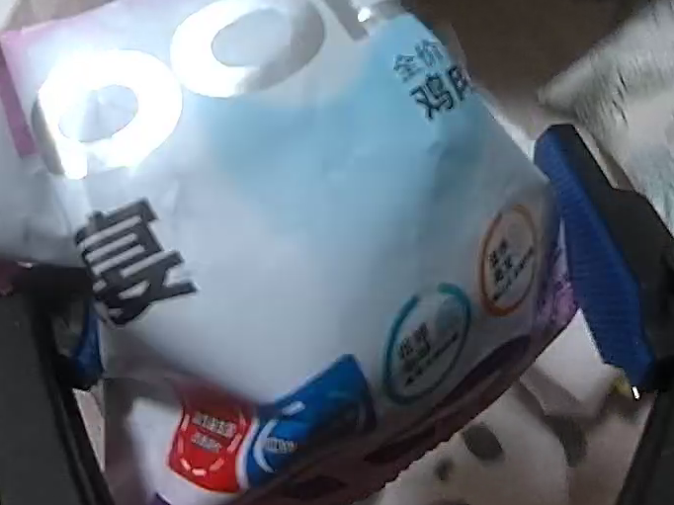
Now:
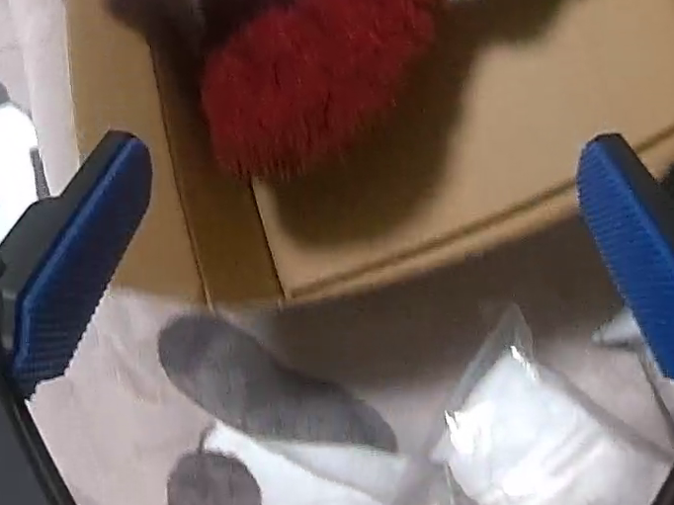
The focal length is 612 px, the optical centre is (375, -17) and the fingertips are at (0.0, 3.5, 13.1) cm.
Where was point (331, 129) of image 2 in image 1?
out of view
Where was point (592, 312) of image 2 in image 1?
[533, 71]
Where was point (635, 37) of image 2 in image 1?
out of view
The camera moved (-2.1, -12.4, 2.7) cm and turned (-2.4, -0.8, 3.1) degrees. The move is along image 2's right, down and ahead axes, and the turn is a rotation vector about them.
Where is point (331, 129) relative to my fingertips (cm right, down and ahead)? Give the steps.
Match in image 1: out of view, so can't triangulate
Depth by eye ~ 20.9 cm
Right of the camera = (x - centre x) * depth / focal length = (331 - 375) * 20.9 / 612 = -1.5 cm
Down from the camera = (y - centre y) * depth / focal length = (129 - (-17)) * 20.9 / 612 = 5.0 cm
From the fingertips = (right, down, depth) - fingertips = (-1.5, 5.0, 20.9) - (0.0, 3.5, 13.1) = (-1.5, 1.5, 7.8) cm
Would the fingertips close on that exact spot? no
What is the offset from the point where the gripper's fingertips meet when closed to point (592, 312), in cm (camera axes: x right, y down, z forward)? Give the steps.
Match in image 1: (533, 71)
Lens distortion: too large to triangulate
Depth by eye ~ 23.6 cm
Right of the camera ~ 9.9 cm
Down from the camera ~ 15.0 cm
From the fingertips = (right, down, depth) - fingertips = (9.9, 15.0, 23.6) - (0.0, 3.5, 13.1) = (9.9, 11.5, 10.5) cm
Would the fingertips close on that exact spot? no
